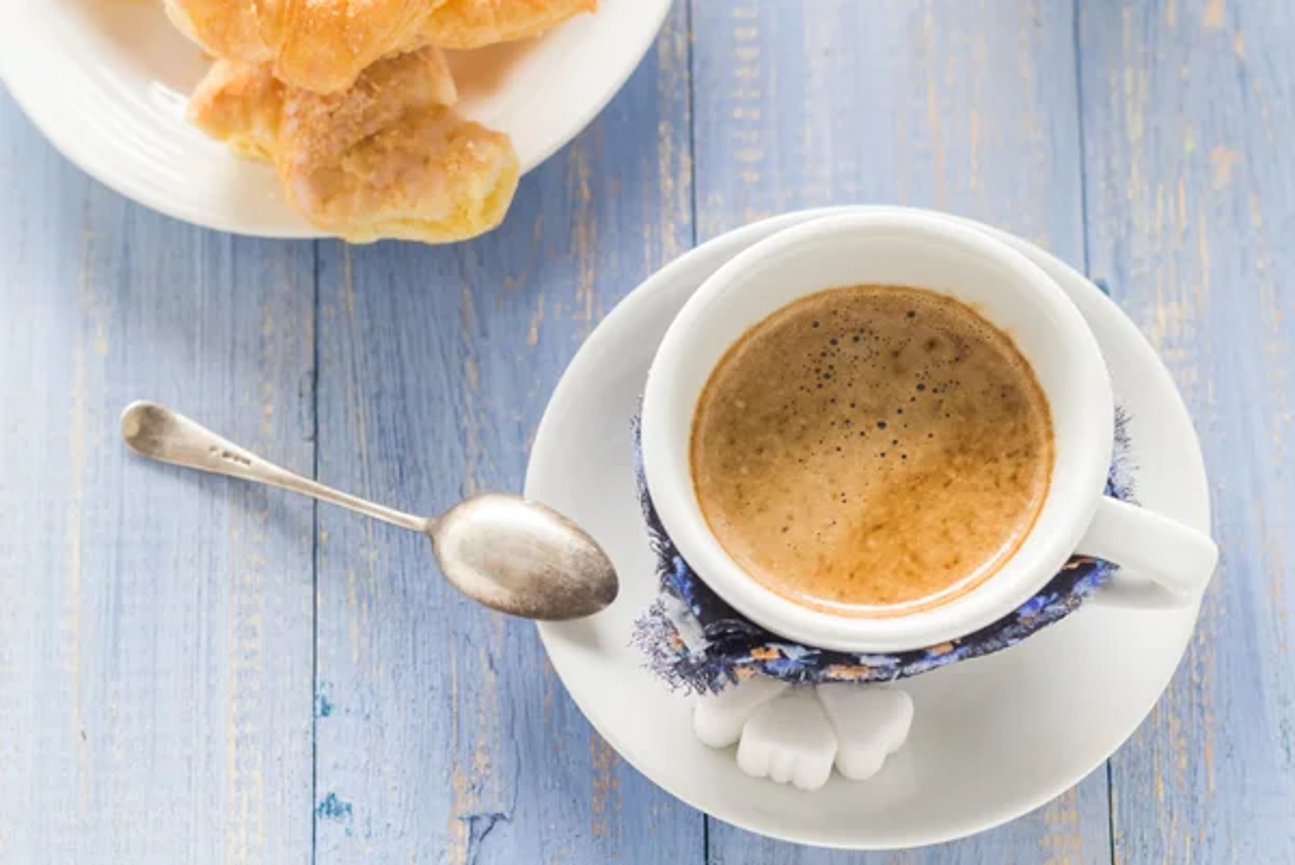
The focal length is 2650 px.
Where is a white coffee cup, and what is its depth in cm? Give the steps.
Location: (996, 303)
Endpoints: (676, 320), (1216, 548)
Size in the image = sqrt((1216 - 676)^2 + (548 - 320)^2) = 586 px
Actual size ≈ 11.7 cm
Distance from the camera = focal length * actual size / size in the image = 2650 * 11.7 / 586 = 52.9 cm
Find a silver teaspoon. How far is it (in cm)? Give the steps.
Location: (462, 536)
Endpoints: (121, 419), (614, 592)
Size in the image = sqrt((614 - 121)^2 + (592 - 419)^2) = 522 px
Actual size ≈ 11.4 cm
Distance from the camera = focal length * actual size / size in the image = 2650 * 11.4 / 522 = 57.9 cm
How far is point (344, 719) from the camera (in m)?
0.615
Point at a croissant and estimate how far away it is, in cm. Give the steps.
Location: (367, 147)
Endpoints: (195, 95), (514, 190)
Size in the image = sqrt((514 - 195)^2 + (190 - 95)^2) = 333 px
Actual size ≈ 7.4 cm
Distance from the camera = focal length * actual size / size in the image = 2650 * 7.4 / 333 = 58.9 cm
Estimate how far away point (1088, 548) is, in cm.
51.8
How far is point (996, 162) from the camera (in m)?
0.624
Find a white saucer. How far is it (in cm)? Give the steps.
Location: (961, 710)
Endpoints: (527, 490), (1155, 697)
Size in the image = sqrt((1155 - 527)^2 + (697 - 490)^2) = 661 px
Actual size ≈ 14.2 cm
Distance from the camera = focal length * actual size / size in the image = 2650 * 14.2 / 661 = 56.9 cm
